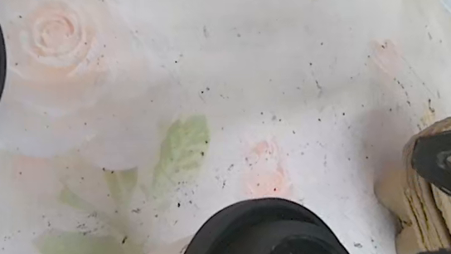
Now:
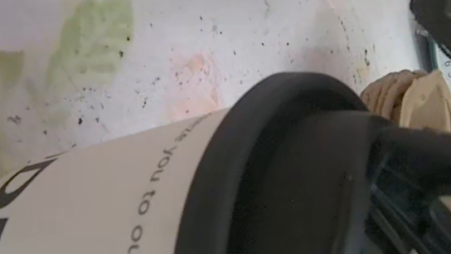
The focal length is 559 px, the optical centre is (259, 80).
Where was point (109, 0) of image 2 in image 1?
[190, 119]
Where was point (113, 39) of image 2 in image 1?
[195, 145]
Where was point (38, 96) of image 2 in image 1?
[149, 193]
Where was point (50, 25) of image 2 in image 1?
[152, 146]
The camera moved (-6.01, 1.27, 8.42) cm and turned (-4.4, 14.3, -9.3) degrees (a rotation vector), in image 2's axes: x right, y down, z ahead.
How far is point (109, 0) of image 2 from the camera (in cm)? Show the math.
Match in image 1: (190, 119)
Lens distortion: small, but non-square pixels can throw off triangulation
Estimated depth ≈ 21.1 cm
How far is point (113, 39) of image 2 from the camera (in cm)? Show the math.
Match in image 1: (195, 145)
Lens distortion: small
Without the rotation = (195, 145) rotated by (4.4, -14.3, 9.3) degrees = (41, 81)
Disparity in x = 41 − 113 = -72 px
Pixels from centre = 41 − 259 = -218 px
Depth = (focal length × move right − pixels from centre × move ahead) ÷ disparity = (559 × (-6.01) − (-218) × 8.42) ÷ (-72) = (-3359.59 − (-1835.56)) ÷ (-72) = -1524.03 ÷ (-72) = 21.2 cm
